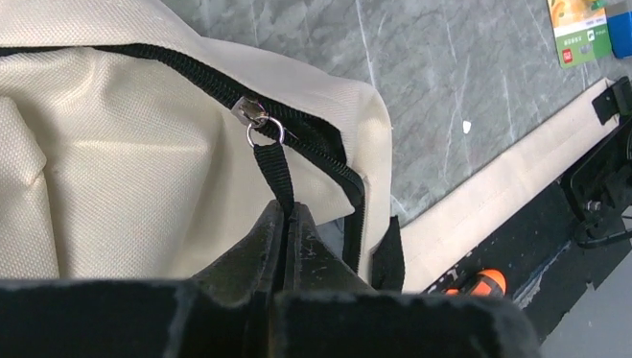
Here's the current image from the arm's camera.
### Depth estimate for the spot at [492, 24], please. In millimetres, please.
~330 millimetres

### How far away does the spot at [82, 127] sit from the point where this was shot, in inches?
~5.8 inches

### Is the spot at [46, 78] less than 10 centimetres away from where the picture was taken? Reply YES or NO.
NO

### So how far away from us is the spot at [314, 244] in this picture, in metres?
~0.101 metres

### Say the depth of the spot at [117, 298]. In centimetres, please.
~3.3 centimetres

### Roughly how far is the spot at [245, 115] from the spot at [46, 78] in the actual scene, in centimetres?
~7.0 centimetres

